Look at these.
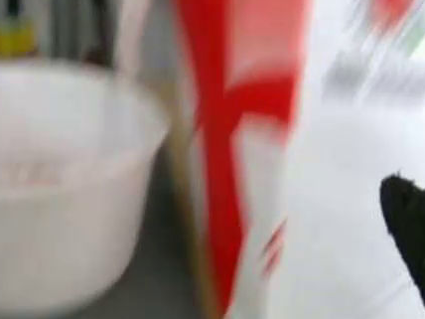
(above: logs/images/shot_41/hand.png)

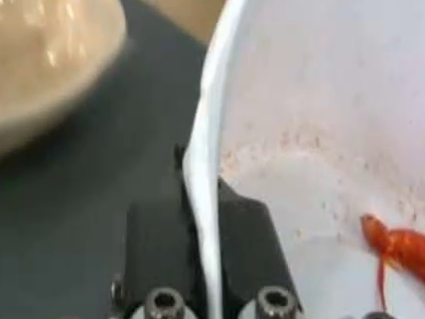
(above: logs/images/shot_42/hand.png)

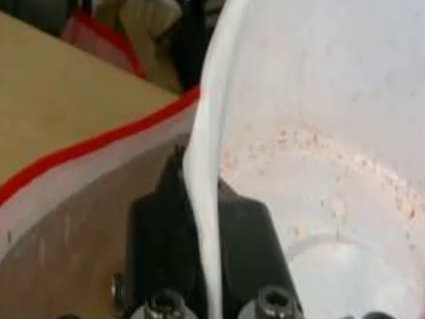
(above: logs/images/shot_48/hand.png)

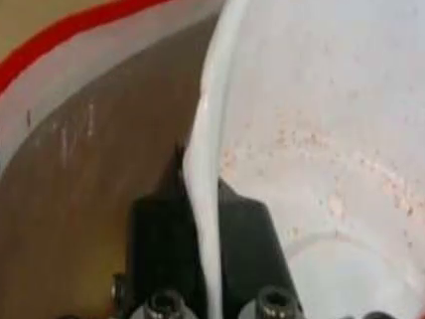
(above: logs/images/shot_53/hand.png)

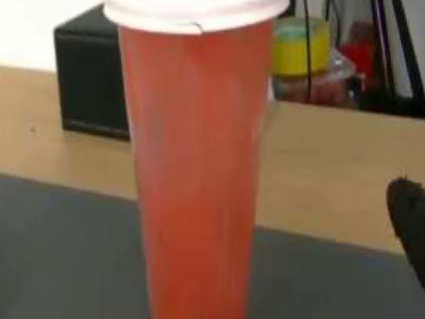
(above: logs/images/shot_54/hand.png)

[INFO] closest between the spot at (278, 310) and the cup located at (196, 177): The cup located at (196, 177).
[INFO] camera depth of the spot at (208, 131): 0.22 meters.
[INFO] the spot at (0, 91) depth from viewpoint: 0.67 meters.
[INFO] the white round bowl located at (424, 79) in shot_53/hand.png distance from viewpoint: 0.22 meters.
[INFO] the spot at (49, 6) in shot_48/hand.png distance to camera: 0.98 meters.
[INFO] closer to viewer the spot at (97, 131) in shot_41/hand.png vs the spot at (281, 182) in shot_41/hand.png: The spot at (281, 182) in shot_41/hand.png.
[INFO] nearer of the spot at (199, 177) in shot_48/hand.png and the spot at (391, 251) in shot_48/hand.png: The spot at (199, 177) in shot_48/hand.png.
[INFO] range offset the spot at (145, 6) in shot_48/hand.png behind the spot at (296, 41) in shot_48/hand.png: 1.82 meters.
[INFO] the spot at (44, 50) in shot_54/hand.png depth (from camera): 0.74 meters.
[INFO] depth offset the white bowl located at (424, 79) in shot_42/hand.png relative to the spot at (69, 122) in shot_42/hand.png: -0.19 meters.
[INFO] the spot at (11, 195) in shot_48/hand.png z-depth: 0.19 meters.
